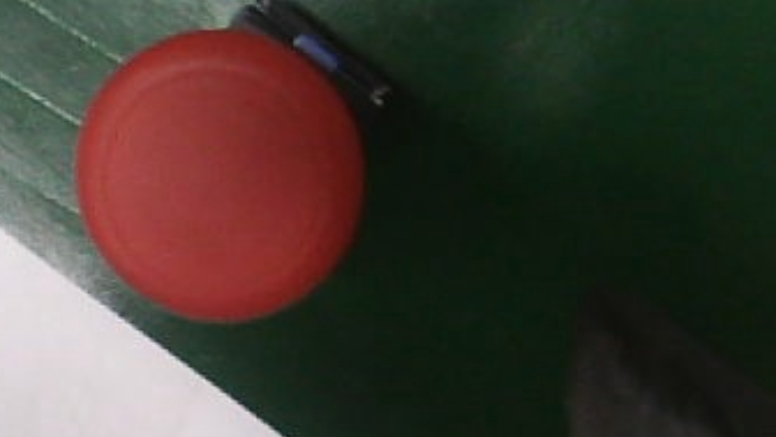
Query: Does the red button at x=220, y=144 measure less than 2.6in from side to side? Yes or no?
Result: yes
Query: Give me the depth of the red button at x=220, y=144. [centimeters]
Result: 14.6cm
